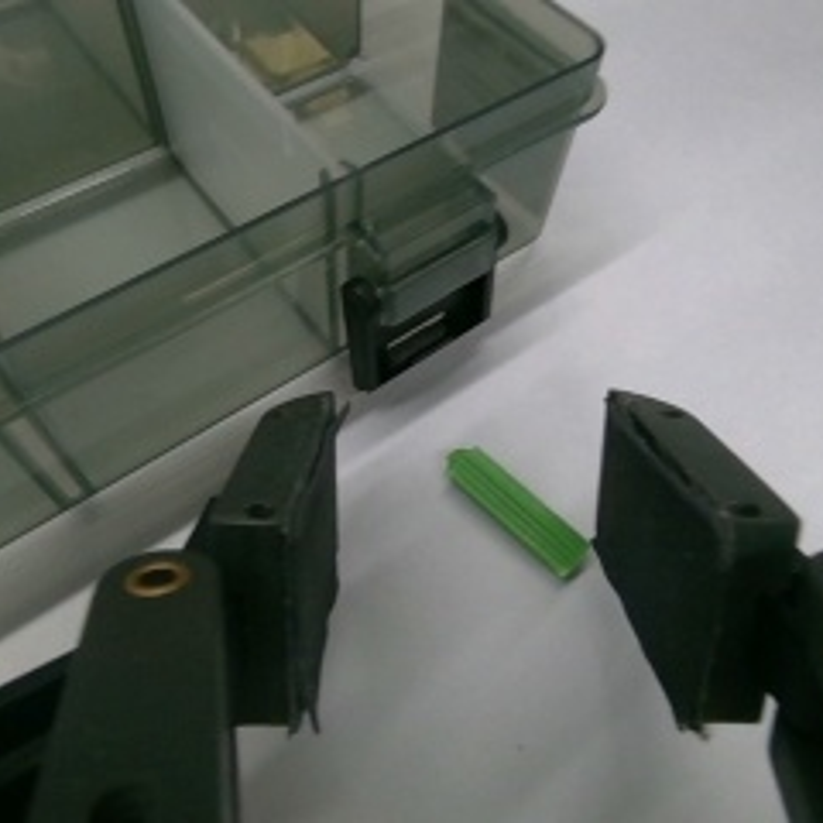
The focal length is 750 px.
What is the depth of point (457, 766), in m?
0.098
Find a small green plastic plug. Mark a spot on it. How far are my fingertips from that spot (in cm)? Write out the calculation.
Where the fingertips would meet: pixel (458, 461), depth ~ 11.4 cm
Small green plastic plug: pixel (516, 512), depth ~ 11.3 cm
Ahead = object depth - fingertip depth = 11.3 - 11.4 = -0.1 cm
Right of the fingertips ~ 0.9 cm
Down from the fingertips ~ 0.8 cm
Total distance = sqrt(ahead**2 + right**2 + down**2) = sqrt((-0.1)**2 + 0.9**2 + 0.8**2) = 1.2 cm
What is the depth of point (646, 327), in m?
0.137
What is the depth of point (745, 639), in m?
0.069
